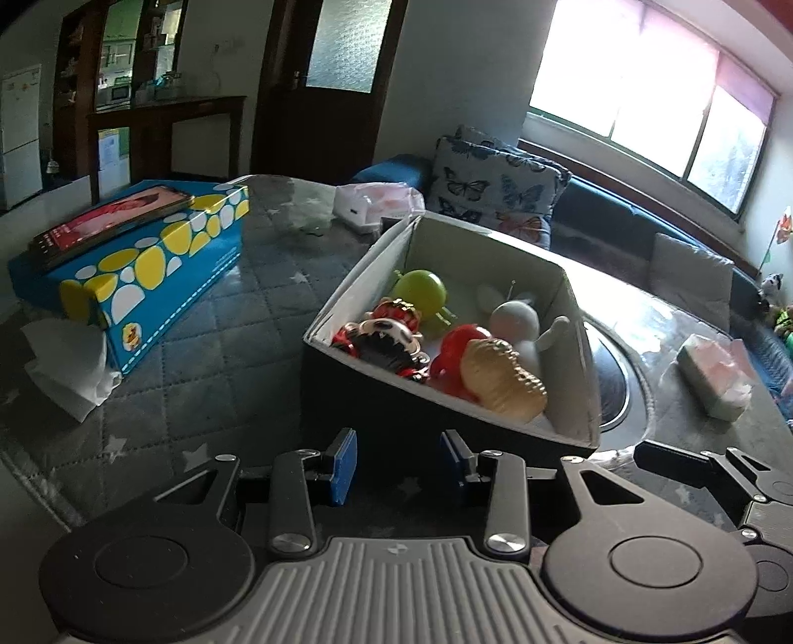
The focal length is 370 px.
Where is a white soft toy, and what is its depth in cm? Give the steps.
Position in the image: (513, 320)
Edges: (490, 315), (550, 346)
Size in the image = √((550 - 490)² + (346 - 315)²) = 68 px
Actual size ≈ 6.1 cm
Depth = focal length × actual size / size in the image = 370 × 6.1 / 68 = 33.2 cm
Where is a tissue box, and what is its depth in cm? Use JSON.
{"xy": [130, 287], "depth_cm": 20.8}
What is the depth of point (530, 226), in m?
1.543
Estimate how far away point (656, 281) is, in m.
1.667
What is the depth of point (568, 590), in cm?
4.4
